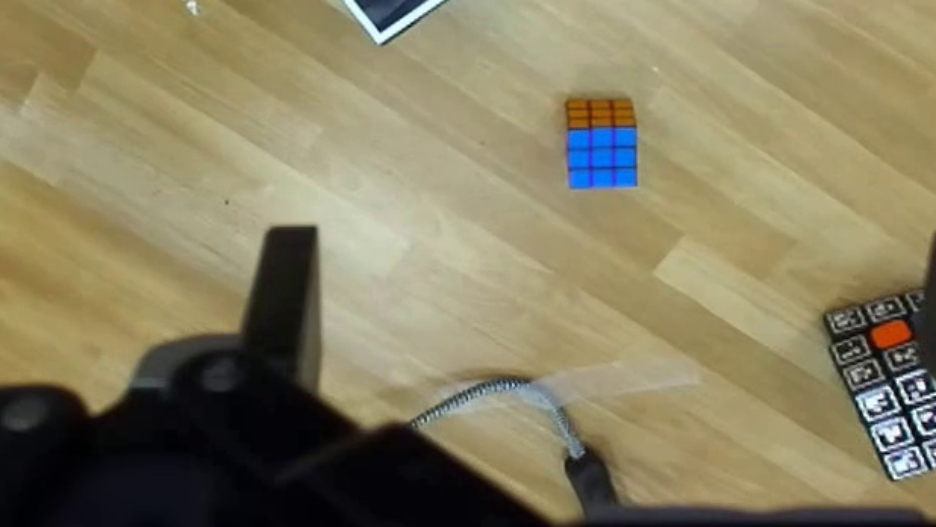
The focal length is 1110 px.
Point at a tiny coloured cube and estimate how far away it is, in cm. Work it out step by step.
Position in the image: (602, 144)
Edges: (601, 97), (601, 188)
Size in pixels = 188 − 97 = 91 px
Real size ≈ 4.0 cm
Depth = focal length × real size / size in pixels = 1110 × 4.0 / 91 = 48.8 cm
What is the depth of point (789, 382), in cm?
55.5
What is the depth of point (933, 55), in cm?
47.9
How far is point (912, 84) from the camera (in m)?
0.48
